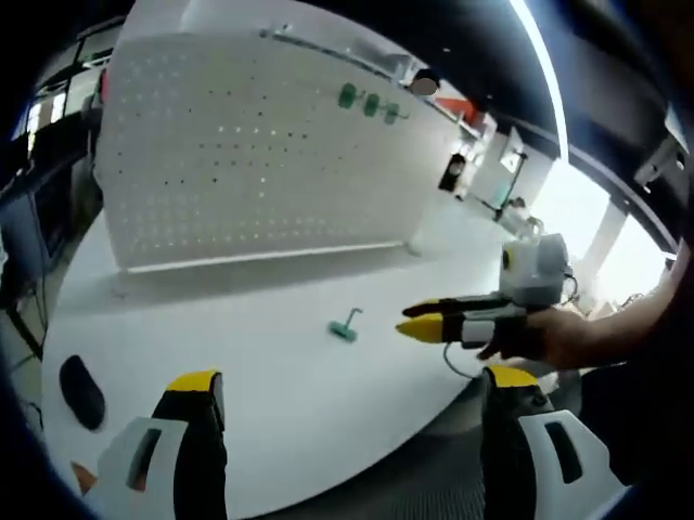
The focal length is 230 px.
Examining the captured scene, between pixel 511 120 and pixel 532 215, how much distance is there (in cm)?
206.5

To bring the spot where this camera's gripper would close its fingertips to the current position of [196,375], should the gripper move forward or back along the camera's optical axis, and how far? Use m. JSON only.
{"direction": "back", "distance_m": 0.045}

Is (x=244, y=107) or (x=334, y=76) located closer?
(x=244, y=107)

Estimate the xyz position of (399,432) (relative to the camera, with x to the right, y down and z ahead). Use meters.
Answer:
(0.060, 0.206, 0.222)

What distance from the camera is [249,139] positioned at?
26.8cm

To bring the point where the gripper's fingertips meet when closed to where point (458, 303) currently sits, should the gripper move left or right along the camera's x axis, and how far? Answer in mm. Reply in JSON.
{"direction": "right", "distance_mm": 129}

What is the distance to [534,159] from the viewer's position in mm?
3558

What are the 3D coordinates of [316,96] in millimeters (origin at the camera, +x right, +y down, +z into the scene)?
(-51, -248, 274)

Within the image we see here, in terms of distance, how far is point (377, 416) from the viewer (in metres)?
0.237

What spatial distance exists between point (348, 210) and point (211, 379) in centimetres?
41.7

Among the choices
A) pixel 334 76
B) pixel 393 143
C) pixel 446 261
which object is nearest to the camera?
pixel 334 76

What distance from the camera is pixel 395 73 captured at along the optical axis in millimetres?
1967

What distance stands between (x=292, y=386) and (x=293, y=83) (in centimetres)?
39.8

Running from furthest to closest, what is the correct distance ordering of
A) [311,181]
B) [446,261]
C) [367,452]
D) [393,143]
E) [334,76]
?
[446,261]
[393,143]
[311,181]
[334,76]
[367,452]

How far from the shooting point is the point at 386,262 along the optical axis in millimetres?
540

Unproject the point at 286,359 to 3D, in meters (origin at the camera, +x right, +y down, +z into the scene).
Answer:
(-0.081, 0.121, 0.270)

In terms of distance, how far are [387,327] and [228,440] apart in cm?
29.2

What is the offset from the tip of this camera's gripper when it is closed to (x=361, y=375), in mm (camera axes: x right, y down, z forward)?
(17, 97, 158)

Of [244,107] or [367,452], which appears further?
[244,107]

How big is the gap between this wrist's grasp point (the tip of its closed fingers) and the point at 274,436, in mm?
163

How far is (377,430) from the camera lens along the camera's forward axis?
220 mm

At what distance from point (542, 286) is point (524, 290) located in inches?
0.86

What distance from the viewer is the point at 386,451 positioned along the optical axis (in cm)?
19.8

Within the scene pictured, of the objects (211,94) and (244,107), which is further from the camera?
(244,107)

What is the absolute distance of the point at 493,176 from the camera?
405.9cm

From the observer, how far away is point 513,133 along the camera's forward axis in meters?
1.450

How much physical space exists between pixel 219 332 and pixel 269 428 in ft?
0.471
